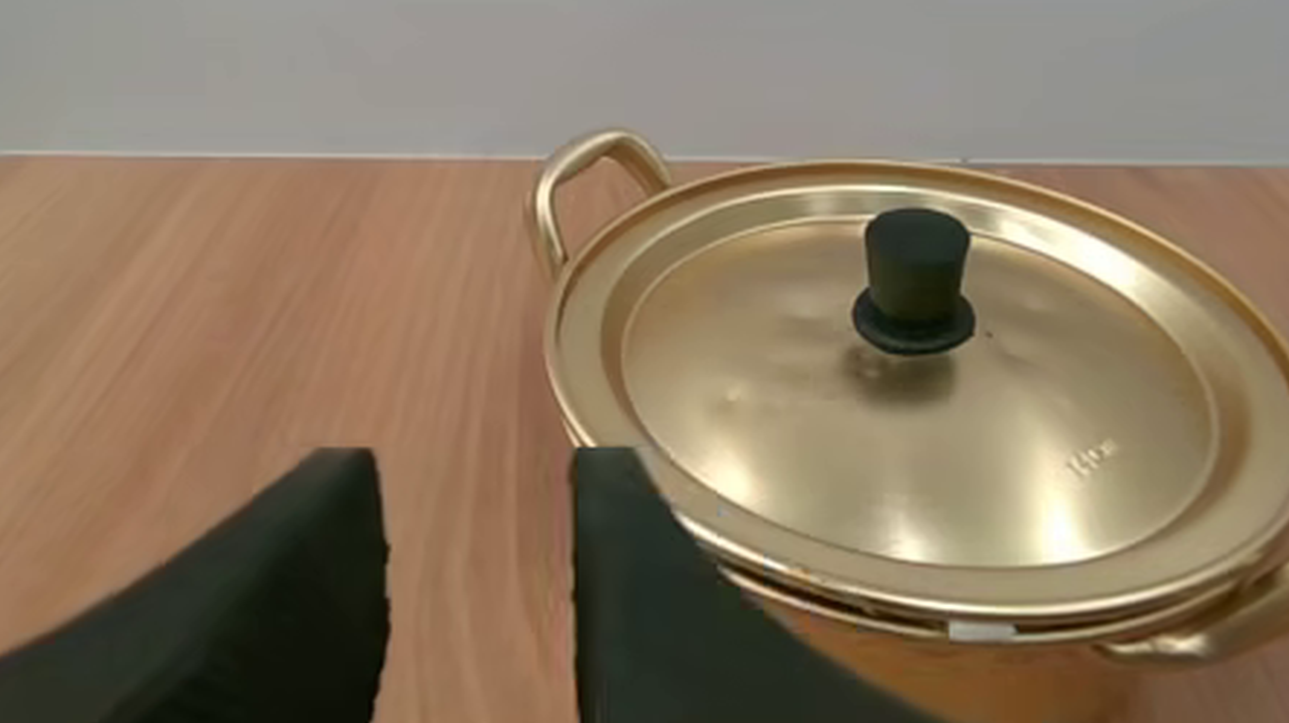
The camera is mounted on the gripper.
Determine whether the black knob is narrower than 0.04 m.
Yep
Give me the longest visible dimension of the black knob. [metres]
0.033 m
